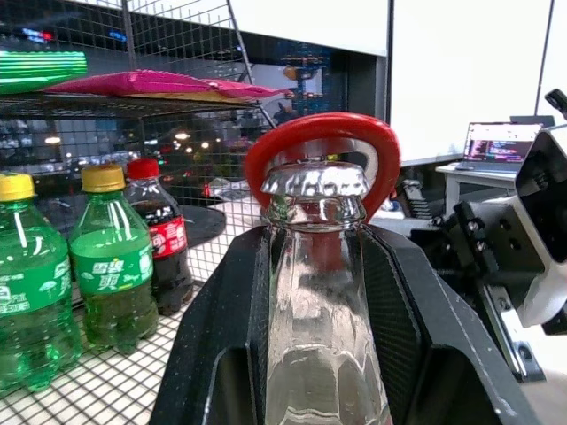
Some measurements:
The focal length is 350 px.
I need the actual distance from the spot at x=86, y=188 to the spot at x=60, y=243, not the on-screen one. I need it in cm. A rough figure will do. 5 centimetres
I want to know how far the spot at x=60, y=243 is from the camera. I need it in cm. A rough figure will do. 26 centimetres
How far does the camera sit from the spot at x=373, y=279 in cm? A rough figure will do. 9 centimetres
